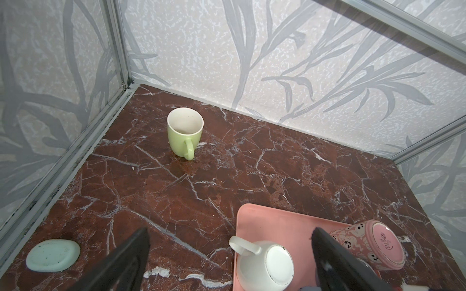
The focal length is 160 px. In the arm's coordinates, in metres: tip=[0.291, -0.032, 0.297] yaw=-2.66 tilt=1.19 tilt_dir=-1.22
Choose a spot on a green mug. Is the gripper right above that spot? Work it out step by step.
Green mug: pixel (185, 121)
Where the gripper would land: (184, 275)
Offset right in the picture ≈ -0.058 m
Offset up in the picture ≈ 0.294 m
Picture right, in the arm's axes = (cos(yaw), sin(yaw)) = (cos(-2.66), sin(-2.66)) = (-0.886, -0.463)
Picture up, in the arm's axes = (-sin(yaw), cos(yaw)) = (0.463, -0.886)
Move = offset right · picture right + offset up · picture up = -0.058 · (-0.886, -0.463) + 0.294 · (0.463, -0.886) = (0.188, -0.234) m
Goal = tip + move = (0.291, -0.032) + (0.188, -0.234) = (0.479, -0.266) m
Length of the move = √(0.188² + (-0.234)²) = 0.300 m
Lined up (within 0.02 m)? 0.300 ≥ 0.02, so no
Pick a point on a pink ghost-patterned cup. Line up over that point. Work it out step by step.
Pink ghost-patterned cup: pixel (368, 238)
Where the gripper would land: (184, 275)
Offset right in the picture ≈ 0.349 m
Offset up in the picture ≈ 0.054 m
Picture right, in the arm's axes = (cos(yaw), sin(yaw)) = (cos(-2.66), sin(-2.66)) = (-0.886, -0.463)
Picture up, in the arm's axes = (-sin(yaw), cos(yaw)) = (0.463, -0.886)
Move = offset right · picture right + offset up · picture up = 0.349 · (-0.886, -0.463) + 0.054 · (0.463, -0.886) = (-0.284, -0.209) m
Goal = tip + move = (0.291, -0.032) + (-0.284, -0.209) = (0.007, -0.241) m
Length of the move = √((-0.284)² + (-0.209)²) = 0.353 m
Lined up to begin with (within 0.02 m)? 0.353 ≥ 0.02, so no
